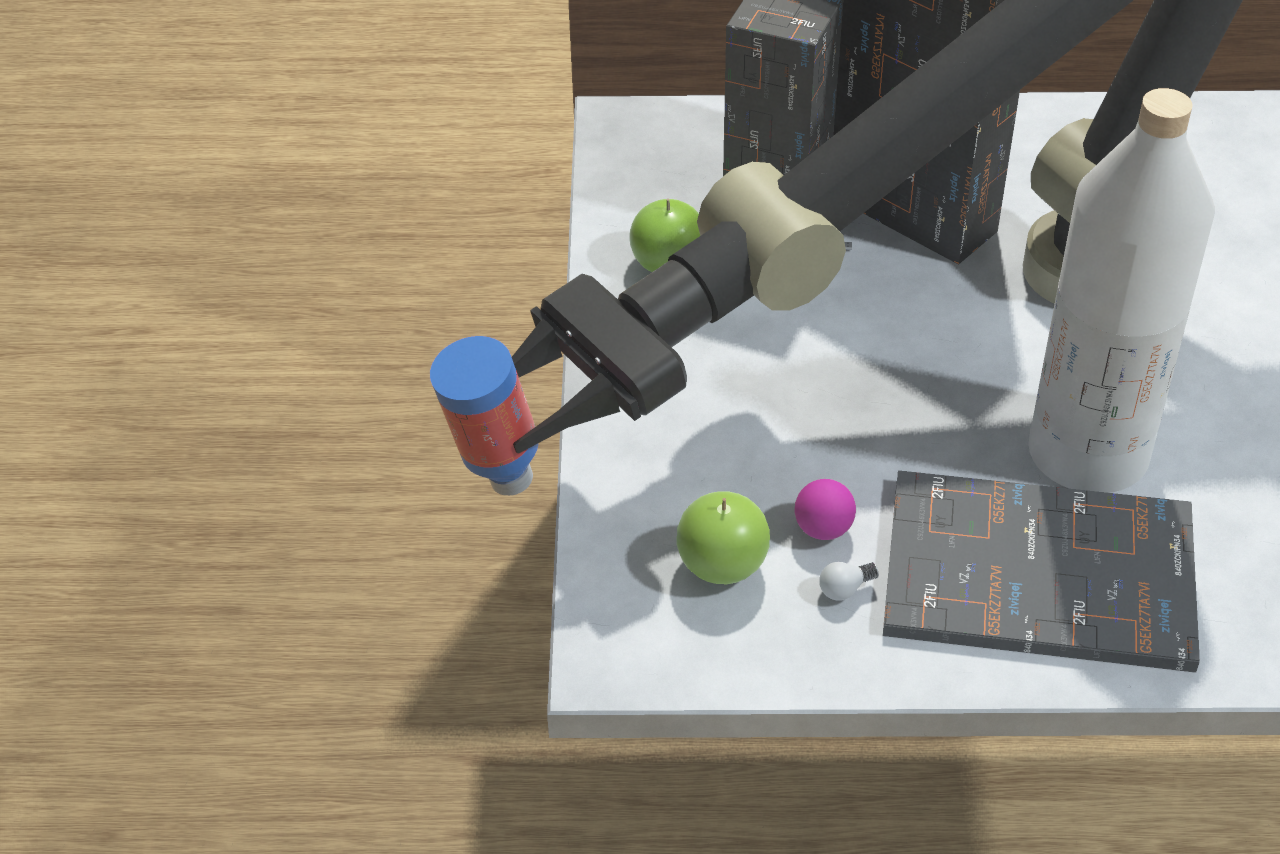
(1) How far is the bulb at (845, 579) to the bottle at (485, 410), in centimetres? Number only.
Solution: 27
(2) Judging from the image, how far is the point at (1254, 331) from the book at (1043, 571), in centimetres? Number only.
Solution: 32
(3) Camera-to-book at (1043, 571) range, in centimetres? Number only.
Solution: 131
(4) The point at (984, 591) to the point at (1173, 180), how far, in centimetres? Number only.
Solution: 30
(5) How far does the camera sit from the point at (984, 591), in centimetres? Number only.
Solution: 130
